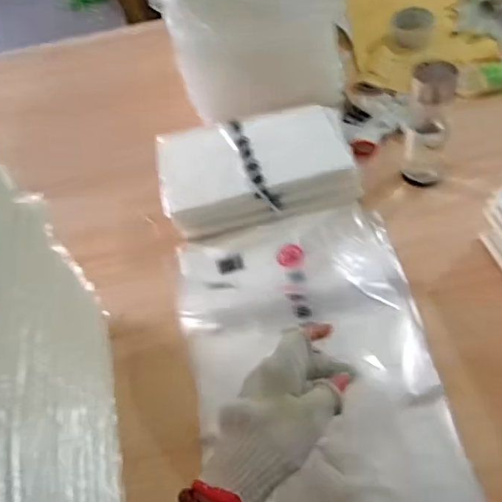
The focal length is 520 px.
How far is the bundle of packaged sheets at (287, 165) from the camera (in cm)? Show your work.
Opposite edges: (159, 194), (350, 148)
Real size ≈ 32.8 cm
Size in pixels = √((350 − 159)² + (194 − 148)²) = 196 px
Depth = focal length × real size ÷ size in pixels = 520 × 32.8 ÷ 196 = 87.0 cm
